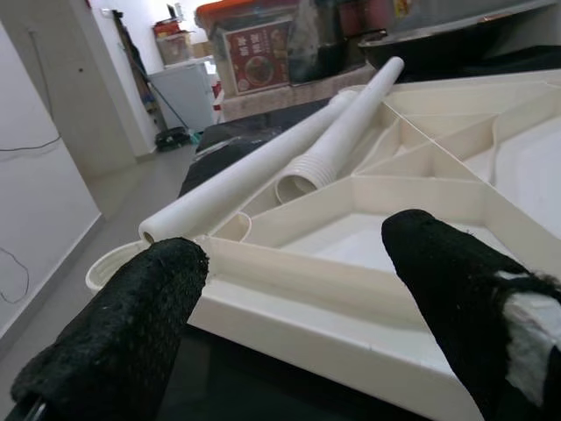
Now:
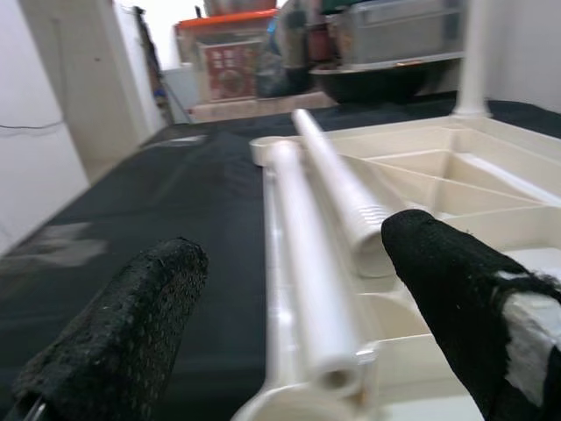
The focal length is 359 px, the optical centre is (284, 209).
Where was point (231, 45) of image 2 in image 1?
[257, 27]
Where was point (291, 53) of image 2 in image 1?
[324, 30]
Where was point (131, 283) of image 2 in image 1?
on the gripper
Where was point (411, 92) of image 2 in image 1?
[486, 53]
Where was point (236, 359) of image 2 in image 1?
out of view
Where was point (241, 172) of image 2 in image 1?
hidden
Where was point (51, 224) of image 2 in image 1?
hidden
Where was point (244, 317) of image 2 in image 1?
out of view
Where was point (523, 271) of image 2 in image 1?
on the gripper
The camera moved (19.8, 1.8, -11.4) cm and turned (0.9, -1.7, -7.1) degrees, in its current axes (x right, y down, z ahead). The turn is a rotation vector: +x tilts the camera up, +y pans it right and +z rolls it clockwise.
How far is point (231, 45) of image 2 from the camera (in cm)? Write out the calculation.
Match in image 1: (257, 27)
Lens distortion: small
Corrected for the turn = (257, 27) rotated by (-0.9, 1.7, 7.1) degrees = (290, 33)
Parallax in x = 290 - 231 = 59 px
Pixels from centre = 290 - 284 = 6 px
Depth = (focal length * move right - pixels from centre * move ahead) / parallax = (359 * 19.8 - 6 * (-11.4)) / 59 = (7108.2 - (-68.4)) / 59 = 7176.6 / 59 = 121.6 cm
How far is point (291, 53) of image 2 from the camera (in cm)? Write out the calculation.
Match in image 1: (324, 30)
Lens distortion: small
Corrected for the turn = (324, 30) rotated by (-0.9, 1.7, 7.1) degrees = (356, 43)
Parallax in x = 356 - 291 = 65 px
Pixels from centre = 356 - 284 = 72 px
Depth = (focal length * move right - pixels from centre * move ahead) / parallax = (359 * 19.8 - 72 * (-11.4)) / 65 = (7108.2 - (-820.8)) / 65 = 7929 / 65 = 122.0 cm
